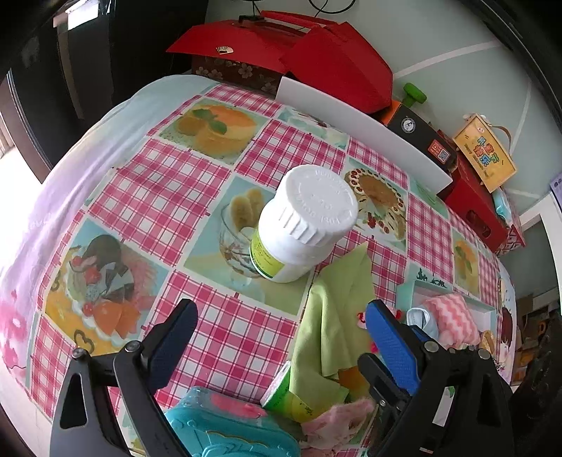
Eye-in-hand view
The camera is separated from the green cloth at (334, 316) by 7.1 in.
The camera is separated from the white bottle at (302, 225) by 4.4 in.
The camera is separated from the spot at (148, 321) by 5.9 in.
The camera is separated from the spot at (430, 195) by 12.7 in.
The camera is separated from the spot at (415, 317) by 6.7 in.
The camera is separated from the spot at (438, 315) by 7.7 in.
